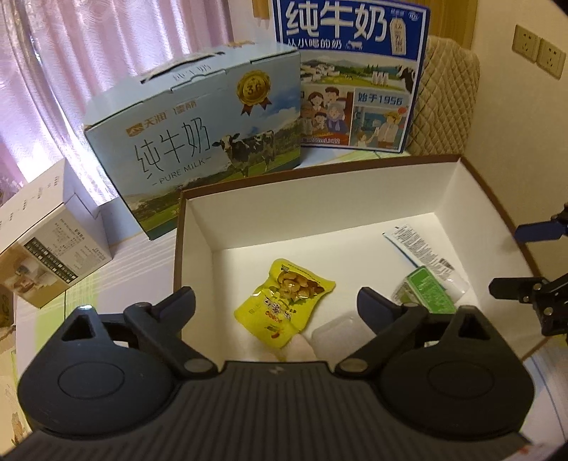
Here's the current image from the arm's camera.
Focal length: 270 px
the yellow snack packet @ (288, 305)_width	7 cm
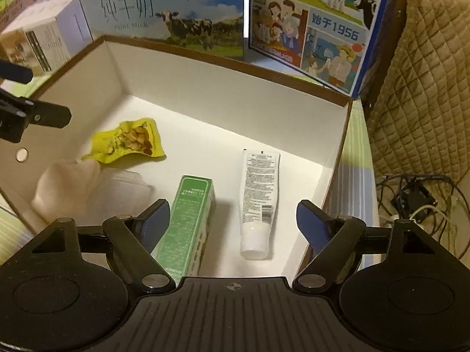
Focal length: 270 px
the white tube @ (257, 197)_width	4 cm
